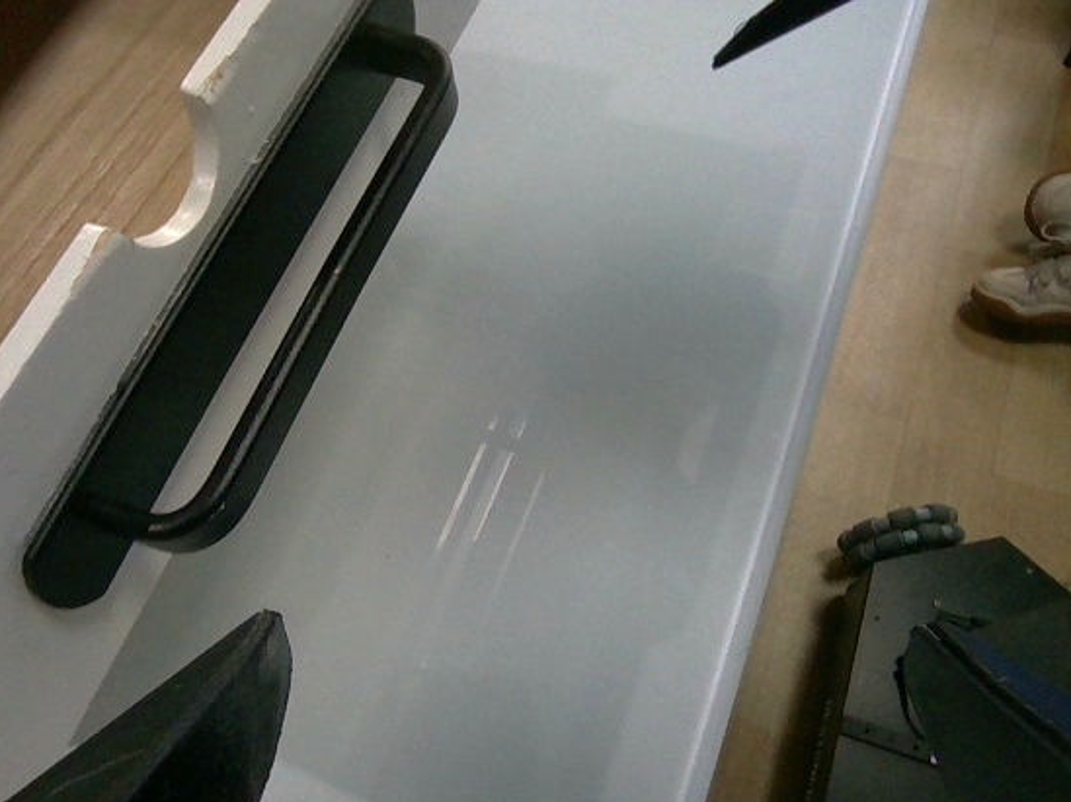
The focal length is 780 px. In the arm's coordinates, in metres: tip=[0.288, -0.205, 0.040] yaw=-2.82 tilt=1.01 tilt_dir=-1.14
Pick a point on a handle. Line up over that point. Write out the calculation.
Handle: at (233, 352)
Where the gripper would land: (627, 800)
Gap right in the picture ~ -0.098 m
Gap up in the picture ~ 0.099 m
Picture right, in the arm's axes = (cos(yaw), sin(yaw)) = (cos(-2.82), sin(-2.82)) = (-0.949, -0.316)
Picture up, in the arm's axes = (-sin(yaw), cos(yaw)) = (0.316, -0.949)
Move = gap right * picture right + gap up * picture up = -0.098 * (-0.949, -0.316) + 0.099 * (0.316, -0.949) = (0.124, -0.063) m
New position = tip + move = (0.288, -0.205) + (0.124, -0.063) = (0.412, -0.268) m
Length of the move = sqrt(0.124**2 + (-0.063)**2) = 0.139 m
Lined up to begin with (within 0.02 m)? 0.139 >= 0.02, so no
